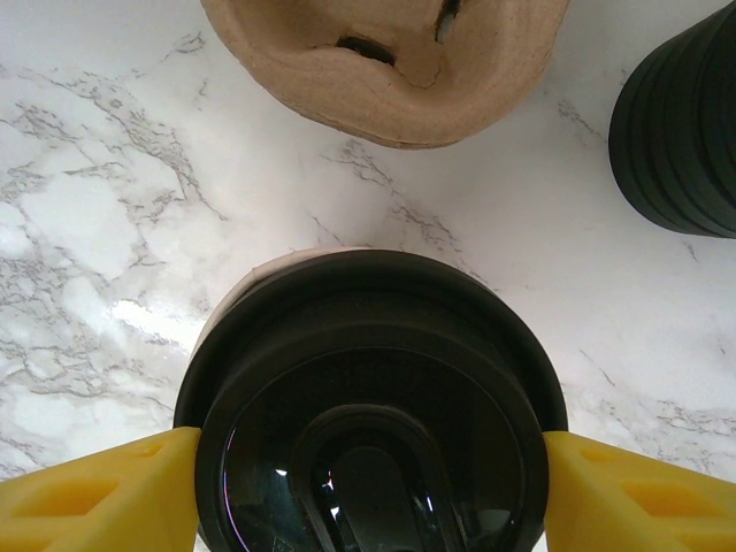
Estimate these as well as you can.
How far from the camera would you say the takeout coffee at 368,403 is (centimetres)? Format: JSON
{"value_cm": 8.4}
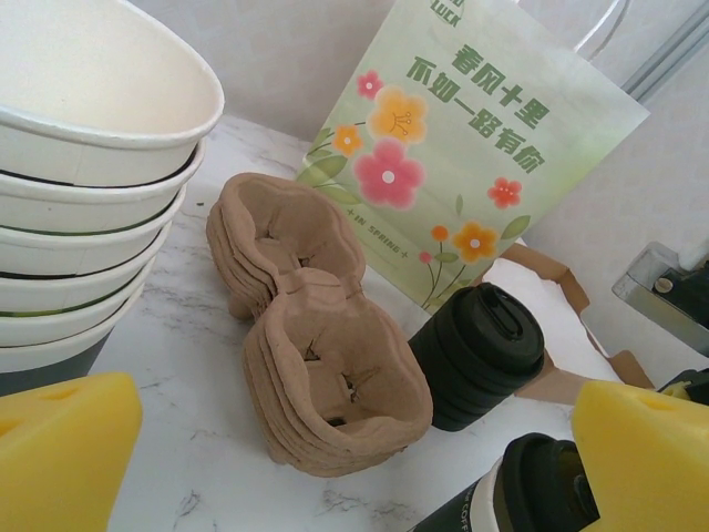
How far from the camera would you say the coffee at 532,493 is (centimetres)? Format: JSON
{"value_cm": 18.3}
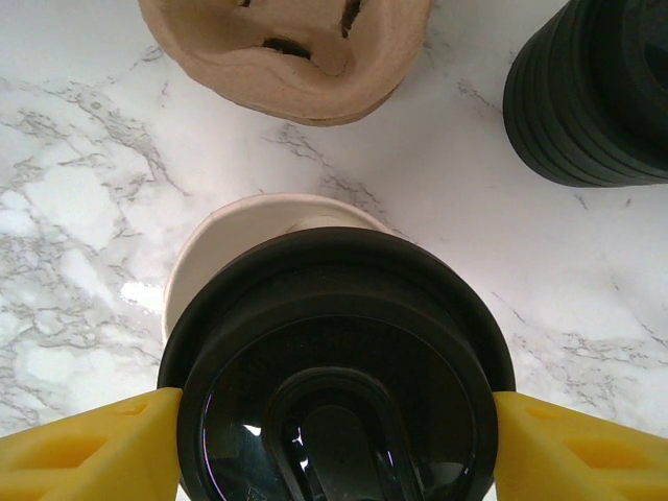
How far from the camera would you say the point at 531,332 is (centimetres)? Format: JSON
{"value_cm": 23.2}
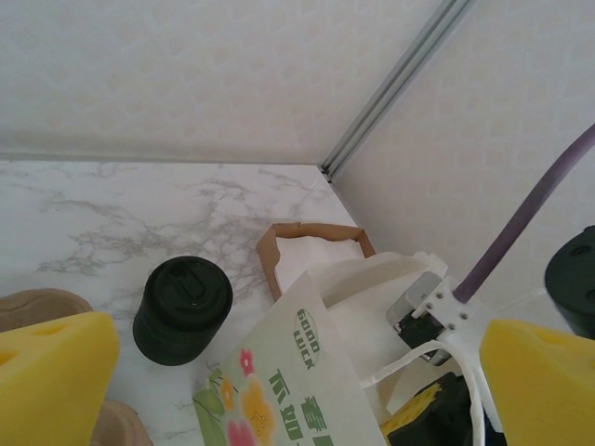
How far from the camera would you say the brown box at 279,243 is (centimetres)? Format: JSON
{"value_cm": 57.2}
